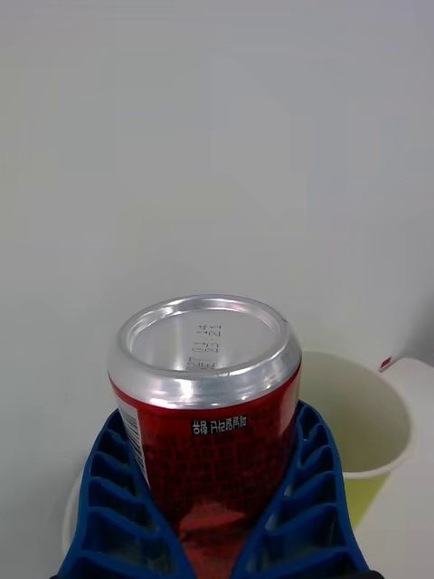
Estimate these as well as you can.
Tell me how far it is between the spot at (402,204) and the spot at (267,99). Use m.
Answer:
0.327
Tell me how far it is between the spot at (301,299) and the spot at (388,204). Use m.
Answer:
0.208
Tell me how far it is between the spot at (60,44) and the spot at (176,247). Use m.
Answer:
0.184
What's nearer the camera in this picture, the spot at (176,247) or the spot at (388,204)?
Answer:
spot at (176,247)
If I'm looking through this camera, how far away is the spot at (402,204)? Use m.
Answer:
0.570
